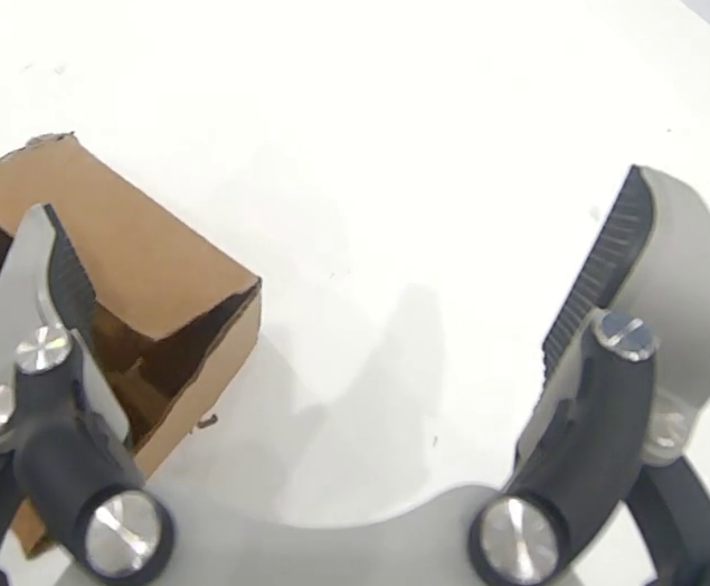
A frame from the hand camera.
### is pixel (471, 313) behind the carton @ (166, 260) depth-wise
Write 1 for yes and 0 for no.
1

